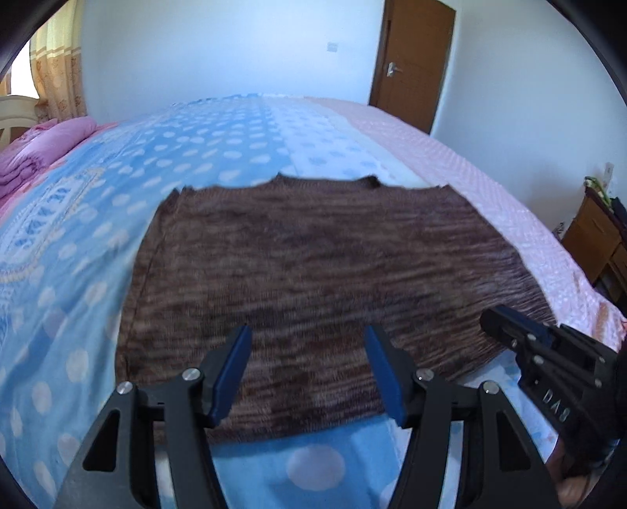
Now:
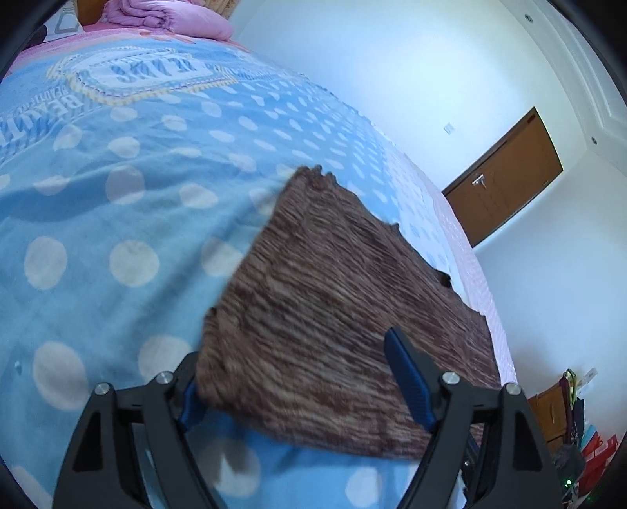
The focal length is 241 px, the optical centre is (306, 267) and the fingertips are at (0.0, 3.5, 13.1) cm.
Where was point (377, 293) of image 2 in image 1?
[249, 262]
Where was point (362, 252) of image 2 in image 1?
[225, 233]
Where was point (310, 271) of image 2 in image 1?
[163, 294]
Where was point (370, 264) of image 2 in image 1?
[237, 238]
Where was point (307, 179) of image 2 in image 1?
[160, 212]
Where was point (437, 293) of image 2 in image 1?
[352, 204]
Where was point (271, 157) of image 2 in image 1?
[142, 213]
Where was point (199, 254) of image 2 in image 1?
[105, 333]
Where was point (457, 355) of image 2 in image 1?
[405, 254]
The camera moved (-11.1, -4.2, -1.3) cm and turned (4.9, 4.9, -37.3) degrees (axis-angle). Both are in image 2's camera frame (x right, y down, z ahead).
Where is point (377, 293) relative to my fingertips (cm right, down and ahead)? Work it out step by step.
Same point in image 1: (249, 262)
Lens distortion: small
Corrected for the turn = (249, 262) rotated by (-4.9, -4.9, 37.3) degrees = (237, 241)
Parallax in x = 237 - 377 = -140 px
Pixels from centre = 237 - 306 = -69 px
Depth = (focal length × move right - pixels from centre × move ahead) / parallax = (241 × (-11.1) - (-69) × (-1.3)) / (-140) = (-2675.1 - 89.7) / (-140) = -2764.8 / (-140) = 19.7 cm
Right of the camera ≈ 6.0 cm
Down from the camera ≈ 2.2 cm
Offset = (right, down, depth) - fingertips = (6.0, 2.2, 19.7) - (0.0, 3.5, 13.1) = (6.0, -1.3, 6.6) cm
Would closing now pinch that exact spot? no
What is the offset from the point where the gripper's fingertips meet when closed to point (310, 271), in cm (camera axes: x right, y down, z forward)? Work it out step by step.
Same point in image 1: (163, 294)
Lens distortion: too large to triangulate
Estimated depth ≈ 15.8 cm
Right of the camera = (x - centre x) × depth / focal length = (310 - 306) × 15.8 / 241 = 0.3 cm
Down from the camera = (y - centre y) × depth / focal length = (271 - 267) × 15.8 / 241 = 0.3 cm
Offset = (right, down, depth) - fingertips = (0.3, 0.3, 15.8) - (0.0, 3.5, 13.1) = (0.3, -3.2, 2.7) cm
Would closing now pinch that exact spot? no
